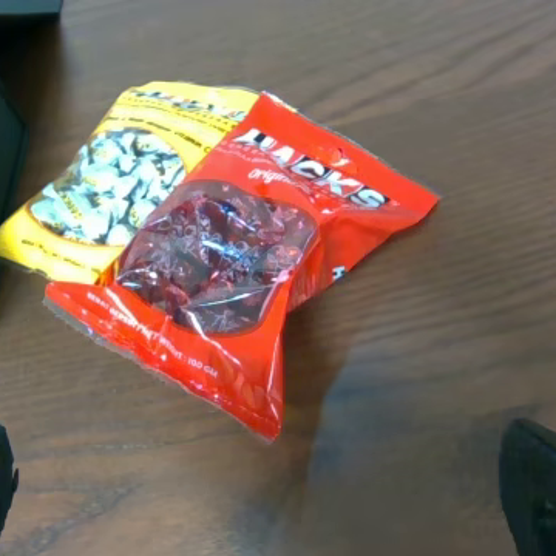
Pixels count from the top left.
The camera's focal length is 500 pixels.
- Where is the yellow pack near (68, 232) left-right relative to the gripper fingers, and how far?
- Left by 92 mm.
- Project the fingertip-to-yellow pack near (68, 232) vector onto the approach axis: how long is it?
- Roughly 169 mm.
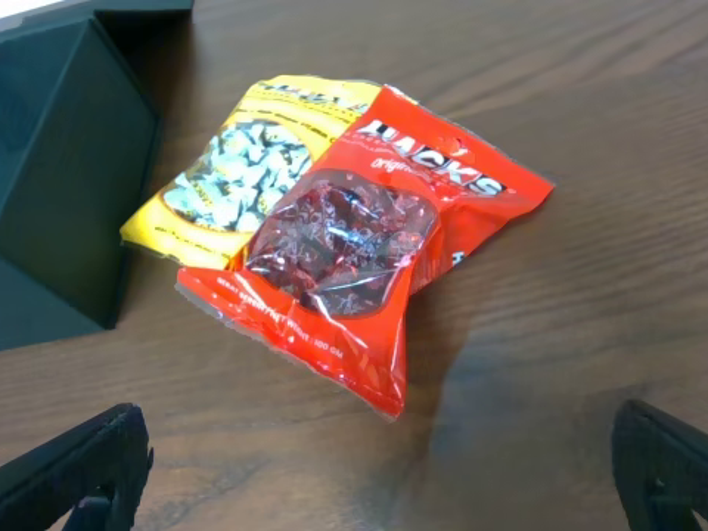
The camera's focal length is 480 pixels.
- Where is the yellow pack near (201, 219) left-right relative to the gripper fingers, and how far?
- Left by 92 mm.
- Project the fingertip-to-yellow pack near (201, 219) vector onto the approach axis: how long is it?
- Roughly 169 mm.
